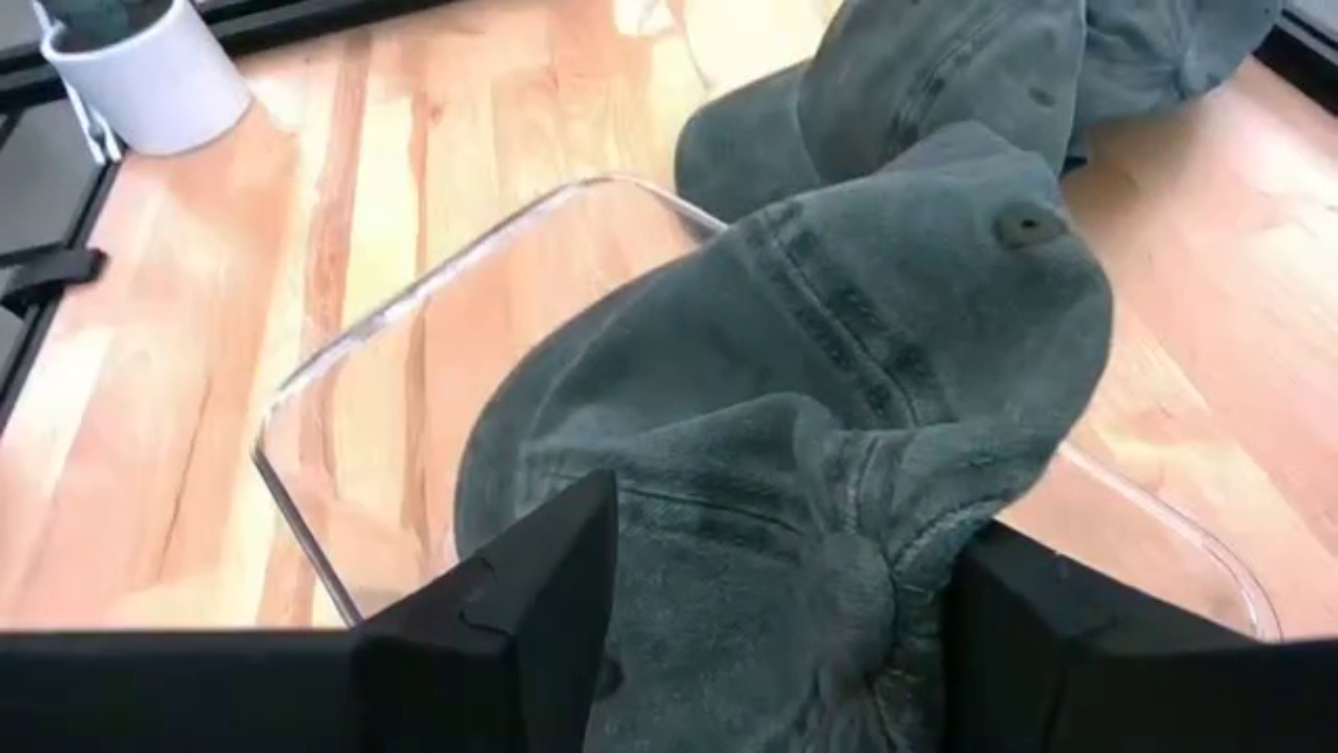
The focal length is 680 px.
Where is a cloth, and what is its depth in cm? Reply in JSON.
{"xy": [1037, 70], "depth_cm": 24.2}
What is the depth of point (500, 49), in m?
0.509
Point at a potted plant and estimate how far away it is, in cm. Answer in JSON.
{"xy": [136, 55], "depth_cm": 44.1}
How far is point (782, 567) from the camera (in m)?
0.104
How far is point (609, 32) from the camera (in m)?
0.500
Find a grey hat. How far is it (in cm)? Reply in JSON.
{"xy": [824, 385], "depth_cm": 11.9}
